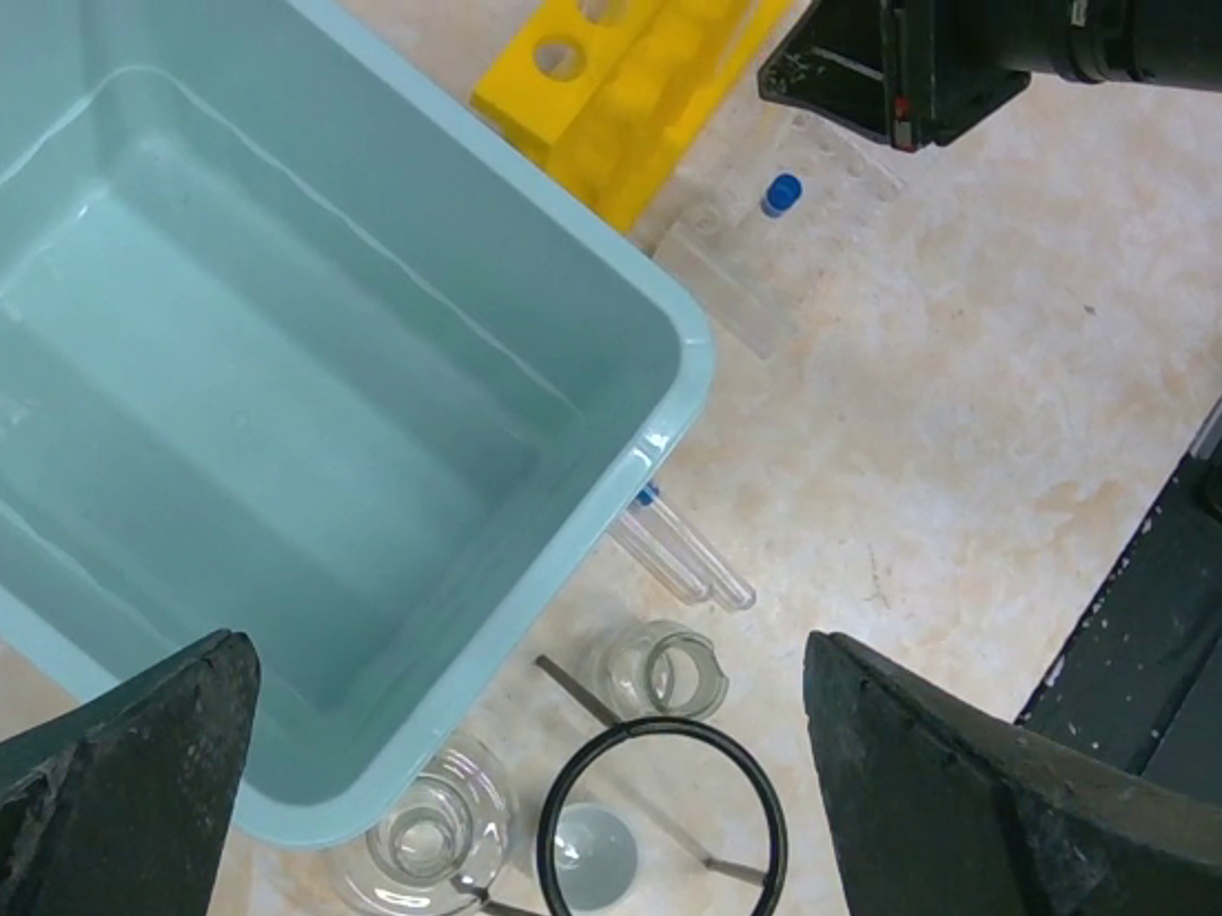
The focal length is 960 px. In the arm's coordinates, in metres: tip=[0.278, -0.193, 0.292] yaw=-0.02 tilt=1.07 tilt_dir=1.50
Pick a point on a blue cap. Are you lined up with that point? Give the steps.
Blue cap: pixel (788, 189)
Spot straight below the gripper: (477, 691)
Error right in the picture ≈ 0.161 m
Error up in the picture ≈ 0.258 m
Picture right, in the arm's axes = (cos(yaw), sin(yaw)) = (cos(-0.02), sin(-0.02)) = (1.000, -0.020)
Picture up, in the arm's axes = (-sin(yaw), cos(yaw)) = (0.020, 1.000)
Move = error right * picture right + error up * picture up = 0.161 * (1.000, -0.020) + 0.258 * (0.020, 1.000) = (0.166, 0.255) m
New position = tip + move = (0.278, -0.193) + (0.166, 0.255) = (0.444, 0.062) m
Length of the move = sqrt(0.166^2 + 0.255^2) = 0.304 m
Lined up (within 0.02 m)? 0.304 >= 0.02, so no
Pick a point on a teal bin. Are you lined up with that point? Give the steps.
Teal bin: pixel (100, 267)
Spot straight below the gripper: (477, 691)
Error right in the picture ≈ -0.165 m
Error up in the picture ≈ 0.190 m
Picture right, in the arm's axes = (cos(yaw), sin(yaw)) = (cos(-0.02), sin(-0.02)) = (1.000, -0.020)
Picture up, in the arm's axes = (-sin(yaw), cos(yaw)) = (0.020, 1.000)
Move = error right * picture right + error up * picture up = -0.165 * (1.000, -0.020) + 0.190 * (0.020, 1.000) = (-0.161, 0.193) m
New position = tip + move = (0.278, -0.193) + (-0.161, 0.193) = (0.117, 0.000) m
Length of the move = sqrt((-0.161)^2 + 0.193^2) = 0.251 m
Lined up (within 0.02 m)? 0.251 >= 0.02, so no
